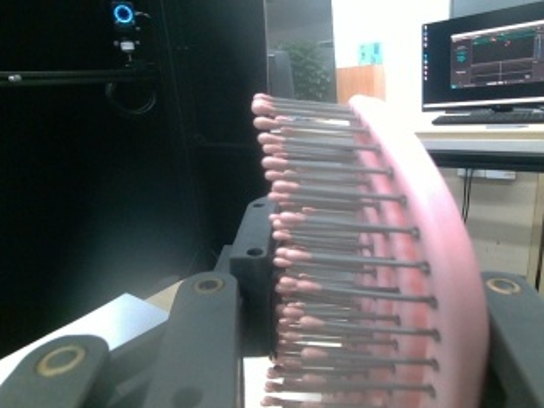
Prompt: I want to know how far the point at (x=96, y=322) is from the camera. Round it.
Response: 0.5 m.

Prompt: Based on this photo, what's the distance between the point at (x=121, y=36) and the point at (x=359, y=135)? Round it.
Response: 1.5 m.

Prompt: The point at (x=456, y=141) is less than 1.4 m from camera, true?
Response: Yes.

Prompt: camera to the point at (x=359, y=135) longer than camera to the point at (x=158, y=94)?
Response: No.

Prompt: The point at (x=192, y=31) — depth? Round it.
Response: 1.3 m.

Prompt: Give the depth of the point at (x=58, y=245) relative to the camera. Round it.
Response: 1.3 m.

